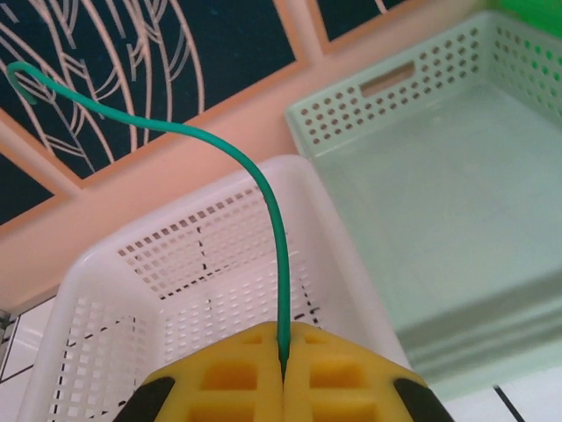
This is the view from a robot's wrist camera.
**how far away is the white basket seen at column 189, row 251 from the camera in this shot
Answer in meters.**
~0.359 m

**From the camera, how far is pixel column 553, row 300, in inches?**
~10.0 in

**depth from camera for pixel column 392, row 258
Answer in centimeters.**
~32.5 cm

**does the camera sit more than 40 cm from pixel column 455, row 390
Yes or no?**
no

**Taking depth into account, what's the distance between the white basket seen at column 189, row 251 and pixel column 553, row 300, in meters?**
~0.315 m

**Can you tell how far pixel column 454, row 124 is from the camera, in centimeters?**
~39.9 cm

